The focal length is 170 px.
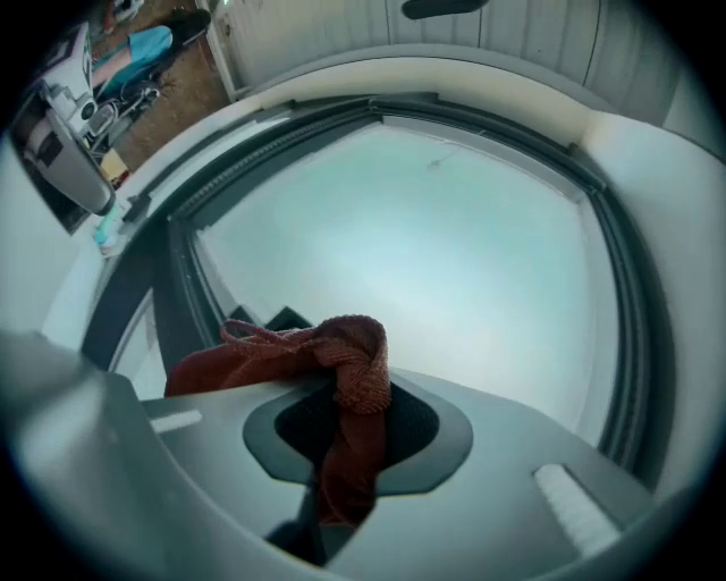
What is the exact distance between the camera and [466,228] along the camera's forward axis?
232 millimetres

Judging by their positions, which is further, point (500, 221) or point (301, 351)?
point (500, 221)

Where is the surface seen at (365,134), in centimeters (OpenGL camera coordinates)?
(1.0, 48.6, -44.6)

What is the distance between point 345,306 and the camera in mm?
200

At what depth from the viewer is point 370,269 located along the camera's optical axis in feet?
0.720

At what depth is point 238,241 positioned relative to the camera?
11.26 inches

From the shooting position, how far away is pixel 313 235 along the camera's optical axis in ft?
0.850

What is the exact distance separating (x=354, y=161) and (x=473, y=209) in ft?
0.955

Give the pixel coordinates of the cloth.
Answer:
[342, 385]

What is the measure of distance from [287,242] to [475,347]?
30.0cm

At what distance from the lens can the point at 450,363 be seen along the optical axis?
158 millimetres

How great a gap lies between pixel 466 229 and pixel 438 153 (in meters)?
0.274

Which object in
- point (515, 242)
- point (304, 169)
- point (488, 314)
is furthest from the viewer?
point (304, 169)

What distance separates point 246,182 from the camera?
337 millimetres

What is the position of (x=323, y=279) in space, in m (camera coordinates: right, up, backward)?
(-0.051, 0.007, -0.221)

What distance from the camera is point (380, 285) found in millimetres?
208

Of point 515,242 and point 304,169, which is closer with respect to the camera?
point 515,242

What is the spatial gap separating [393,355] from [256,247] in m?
0.275
